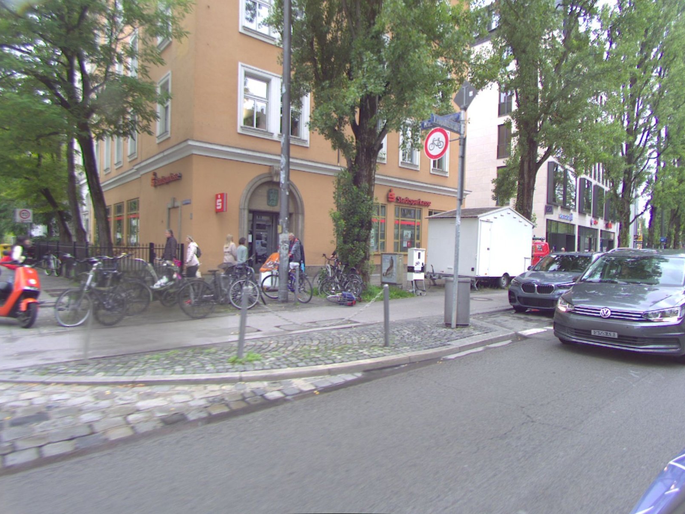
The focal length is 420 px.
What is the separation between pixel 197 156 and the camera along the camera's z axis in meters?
15.4

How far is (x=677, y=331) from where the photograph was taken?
5744mm

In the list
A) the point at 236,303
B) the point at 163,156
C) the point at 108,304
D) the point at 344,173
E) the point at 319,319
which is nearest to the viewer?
the point at 108,304

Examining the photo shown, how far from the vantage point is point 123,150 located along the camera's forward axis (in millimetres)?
23613

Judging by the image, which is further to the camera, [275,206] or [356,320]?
[275,206]

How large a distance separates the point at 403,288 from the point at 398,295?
258 cm

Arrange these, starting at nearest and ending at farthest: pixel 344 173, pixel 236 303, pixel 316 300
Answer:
pixel 236 303 < pixel 316 300 < pixel 344 173

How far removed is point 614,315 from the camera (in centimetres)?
619

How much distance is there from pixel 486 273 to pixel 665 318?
9.77m

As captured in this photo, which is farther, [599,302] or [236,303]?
[236,303]

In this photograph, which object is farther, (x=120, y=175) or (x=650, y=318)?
(x=120, y=175)

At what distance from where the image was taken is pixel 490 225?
51.3ft

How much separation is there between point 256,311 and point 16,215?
80.9ft

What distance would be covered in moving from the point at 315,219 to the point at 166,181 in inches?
251

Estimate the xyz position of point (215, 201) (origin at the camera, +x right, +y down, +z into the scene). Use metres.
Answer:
(-4.74, -2.01, 15.85)

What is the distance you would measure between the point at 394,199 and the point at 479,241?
7622mm

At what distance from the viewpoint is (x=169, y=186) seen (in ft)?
56.5

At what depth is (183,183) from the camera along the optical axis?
630 inches

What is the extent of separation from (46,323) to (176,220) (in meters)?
9.61

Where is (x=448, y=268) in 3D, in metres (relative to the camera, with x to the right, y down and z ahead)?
(4.06, 0.43, 16.29)

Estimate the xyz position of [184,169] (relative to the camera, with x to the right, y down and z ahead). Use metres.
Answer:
(-5.96, -3.16, 15.95)

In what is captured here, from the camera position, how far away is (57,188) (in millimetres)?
21183

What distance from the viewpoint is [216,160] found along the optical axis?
15.8 meters
